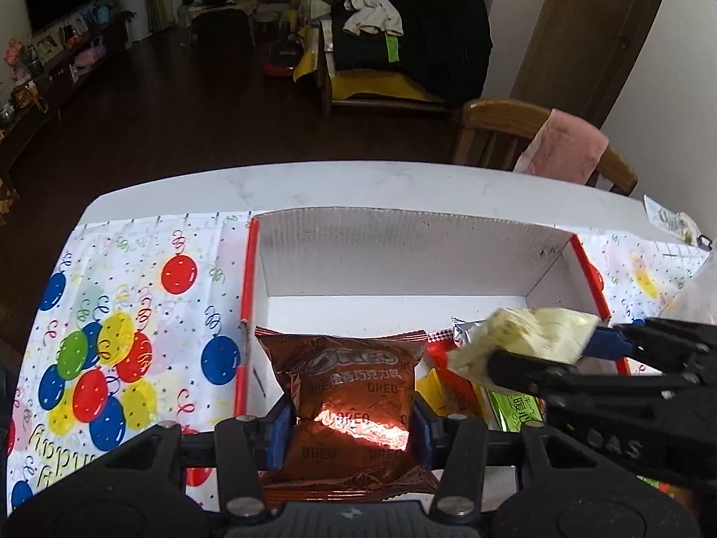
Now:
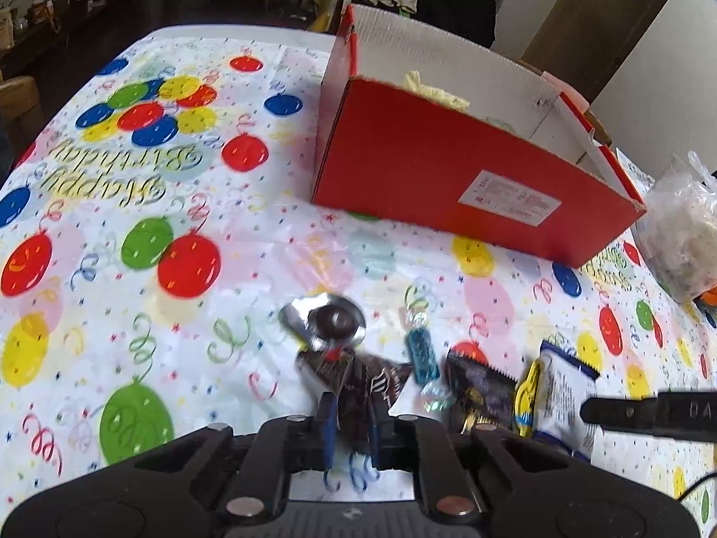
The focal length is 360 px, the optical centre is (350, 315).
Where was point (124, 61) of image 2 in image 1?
[62, 279]
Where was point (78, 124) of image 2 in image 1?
[41, 401]
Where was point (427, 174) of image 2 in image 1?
hidden
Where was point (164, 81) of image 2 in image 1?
[100, 327]
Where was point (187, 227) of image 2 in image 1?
out of view
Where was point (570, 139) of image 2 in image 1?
hidden
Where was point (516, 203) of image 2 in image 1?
hidden
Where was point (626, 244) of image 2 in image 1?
hidden
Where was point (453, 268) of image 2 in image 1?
out of view
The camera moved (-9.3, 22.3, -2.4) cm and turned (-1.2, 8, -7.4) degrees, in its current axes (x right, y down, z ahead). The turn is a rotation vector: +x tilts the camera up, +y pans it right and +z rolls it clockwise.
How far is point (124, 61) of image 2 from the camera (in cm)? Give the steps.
Same point in image 1: (62, 279)
Lens distortion: too large to triangulate
Depth by eye: about 29.5 cm
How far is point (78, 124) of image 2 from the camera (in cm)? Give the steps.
Same point in image 1: (41, 401)
Lens distortion: too large to triangulate
Depth by eye: about 23.3 cm
